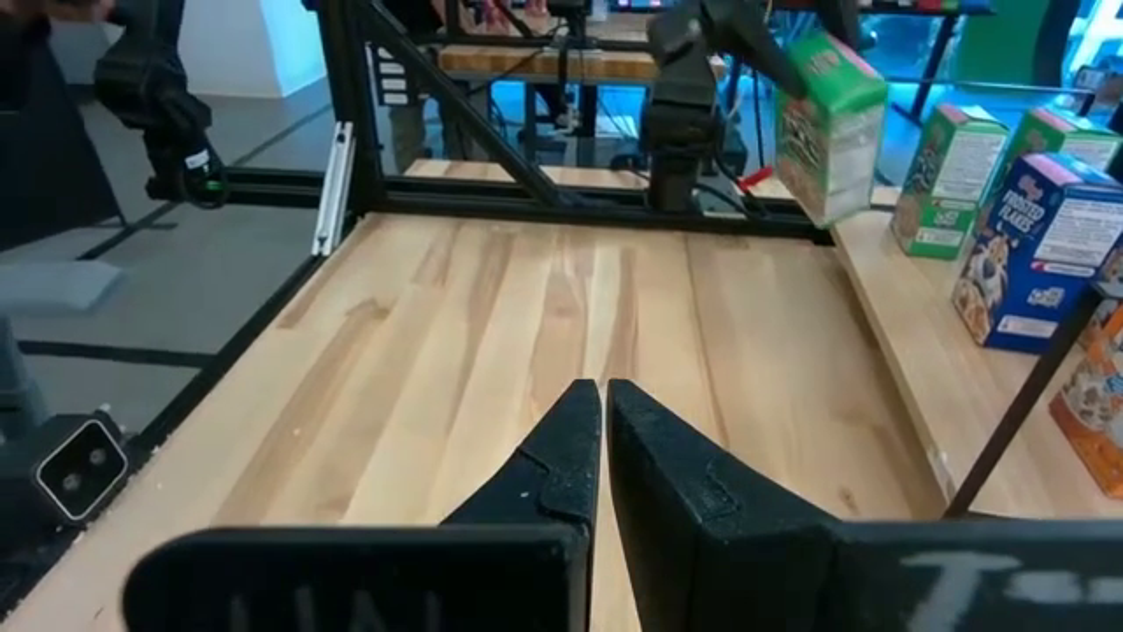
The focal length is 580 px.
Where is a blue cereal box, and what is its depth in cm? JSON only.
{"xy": [1050, 230], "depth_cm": 35.9}
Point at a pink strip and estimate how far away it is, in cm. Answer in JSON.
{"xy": [1055, 172], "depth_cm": 36.6}
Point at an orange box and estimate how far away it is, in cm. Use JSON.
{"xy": [1085, 406], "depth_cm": 33.0}
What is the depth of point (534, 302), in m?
0.531
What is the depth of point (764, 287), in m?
0.565
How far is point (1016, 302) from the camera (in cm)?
38.9
